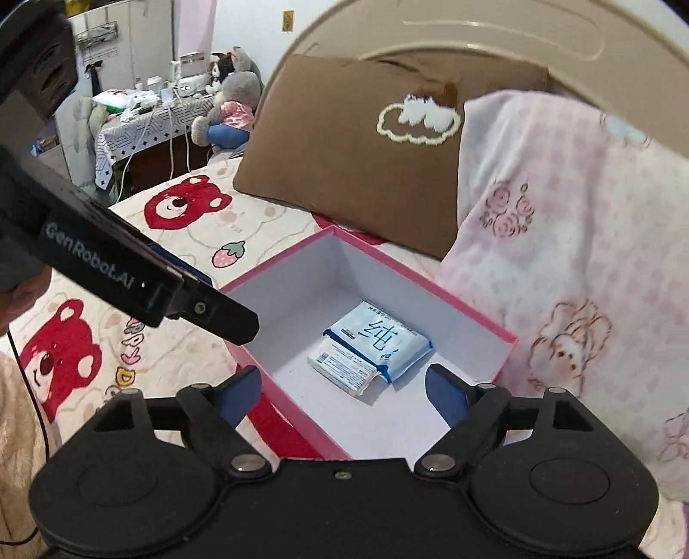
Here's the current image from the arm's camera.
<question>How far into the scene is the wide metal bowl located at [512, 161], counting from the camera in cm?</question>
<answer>Not visible</answer>
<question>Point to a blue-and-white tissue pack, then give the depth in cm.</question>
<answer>[379, 340], 40.7 centimetres</answer>
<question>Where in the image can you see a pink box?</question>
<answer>[506, 344]</answer>
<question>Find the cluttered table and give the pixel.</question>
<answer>[141, 120]</answer>
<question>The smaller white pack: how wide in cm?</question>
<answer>4.4</answer>
